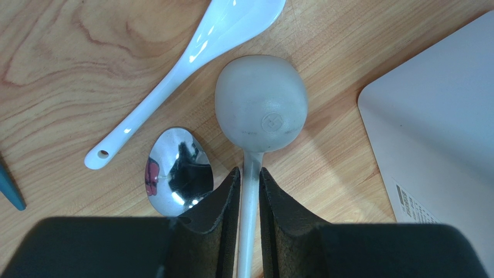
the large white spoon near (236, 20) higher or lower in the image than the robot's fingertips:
higher
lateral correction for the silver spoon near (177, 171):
left
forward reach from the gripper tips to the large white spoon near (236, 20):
0.025 m
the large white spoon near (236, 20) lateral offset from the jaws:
left by 0.006 m
